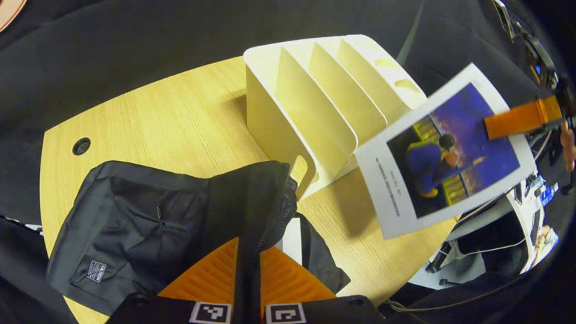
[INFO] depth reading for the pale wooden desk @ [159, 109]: 46 cm
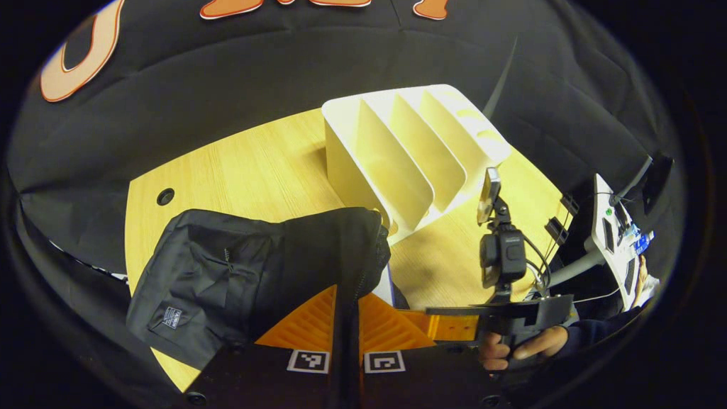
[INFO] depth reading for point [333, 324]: 10 cm
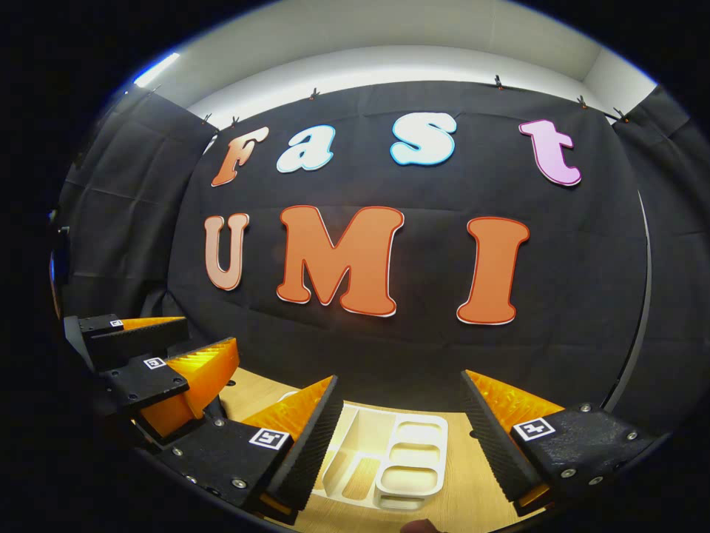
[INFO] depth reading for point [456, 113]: 53 cm
